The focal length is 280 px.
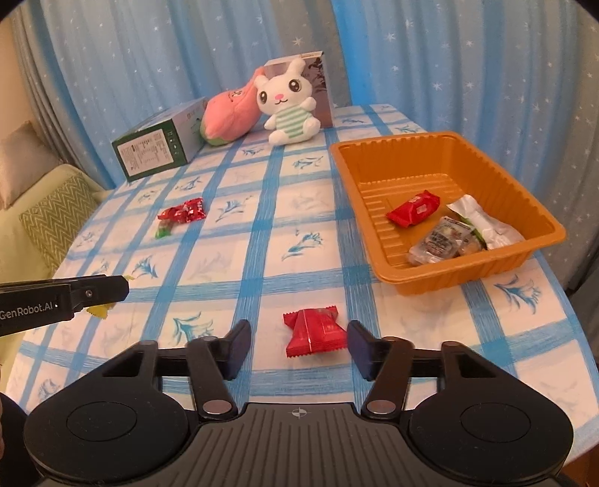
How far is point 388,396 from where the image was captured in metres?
0.061

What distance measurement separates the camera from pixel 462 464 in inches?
1.38

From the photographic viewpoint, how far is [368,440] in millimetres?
47

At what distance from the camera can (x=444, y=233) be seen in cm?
28.6

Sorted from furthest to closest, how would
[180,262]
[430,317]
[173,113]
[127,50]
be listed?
[127,50], [173,113], [180,262], [430,317]

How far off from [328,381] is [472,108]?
2.751 feet

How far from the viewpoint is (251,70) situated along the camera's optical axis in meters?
0.784

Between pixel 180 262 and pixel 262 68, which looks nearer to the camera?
pixel 180 262

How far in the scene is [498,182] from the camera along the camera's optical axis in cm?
28.5

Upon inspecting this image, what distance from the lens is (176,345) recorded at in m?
0.276

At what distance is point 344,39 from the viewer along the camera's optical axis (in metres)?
0.639

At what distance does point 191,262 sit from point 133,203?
314 millimetres

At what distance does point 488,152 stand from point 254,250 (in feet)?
2.841

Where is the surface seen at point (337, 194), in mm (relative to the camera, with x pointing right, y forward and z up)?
(60, 417, 98)

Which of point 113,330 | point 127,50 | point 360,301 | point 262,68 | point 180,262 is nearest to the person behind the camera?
point 360,301

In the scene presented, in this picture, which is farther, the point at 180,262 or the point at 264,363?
the point at 180,262

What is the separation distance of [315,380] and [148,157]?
0.672 meters

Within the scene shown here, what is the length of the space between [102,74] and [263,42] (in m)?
0.793

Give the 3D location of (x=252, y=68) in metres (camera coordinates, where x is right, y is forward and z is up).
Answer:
(-0.155, 0.778, 0.643)

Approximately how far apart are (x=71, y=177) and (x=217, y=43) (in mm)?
1005

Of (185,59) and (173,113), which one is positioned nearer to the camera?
(173,113)

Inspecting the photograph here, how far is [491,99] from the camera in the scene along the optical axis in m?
0.600

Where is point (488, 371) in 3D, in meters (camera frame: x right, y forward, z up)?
(0.057, 0.065, -0.033)
